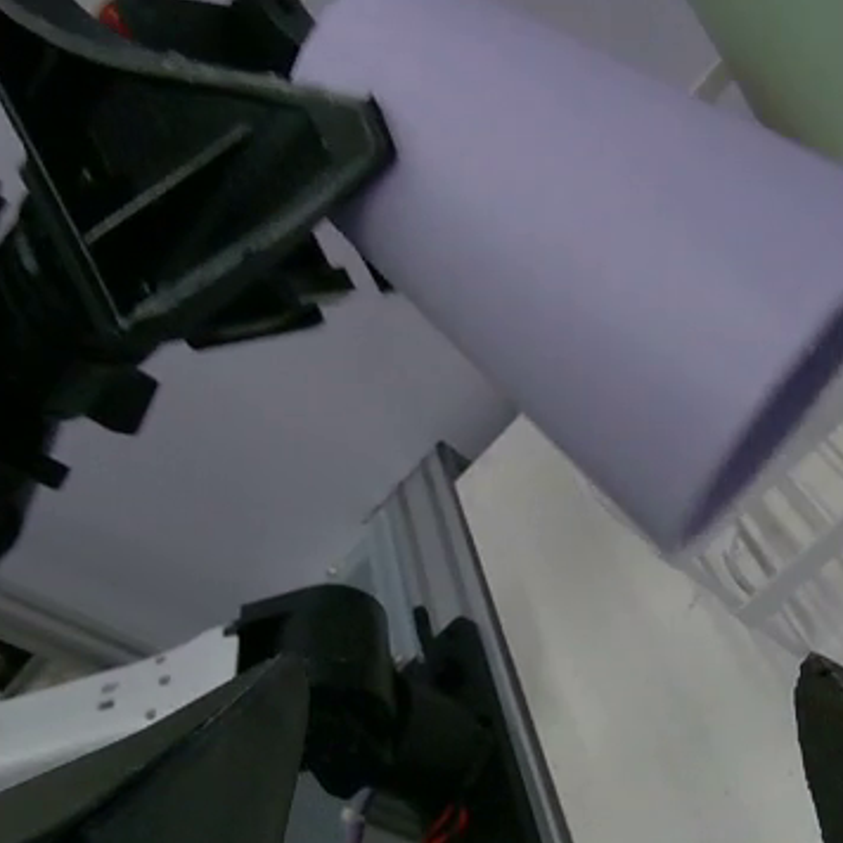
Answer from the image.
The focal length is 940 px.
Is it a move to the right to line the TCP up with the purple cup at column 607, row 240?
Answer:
Yep.
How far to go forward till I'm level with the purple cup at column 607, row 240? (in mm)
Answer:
64
